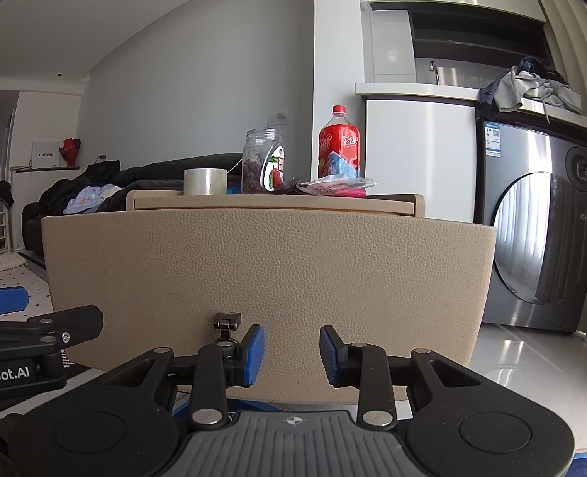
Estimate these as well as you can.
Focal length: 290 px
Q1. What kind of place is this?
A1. Indoors, in a home

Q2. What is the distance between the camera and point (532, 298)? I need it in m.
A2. 0.844 meters

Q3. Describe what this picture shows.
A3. A dark robot gripper with blue-lined fingers faces a beige textured cabinet holding a few items, with a front-loading laundry machine and white cupboards behind it.

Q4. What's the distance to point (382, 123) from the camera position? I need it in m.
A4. 1.097 meters

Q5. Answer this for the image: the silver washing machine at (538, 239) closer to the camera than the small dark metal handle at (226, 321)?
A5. nope

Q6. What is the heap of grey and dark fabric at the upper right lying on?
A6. It's on the white counter above the front-loading machine.

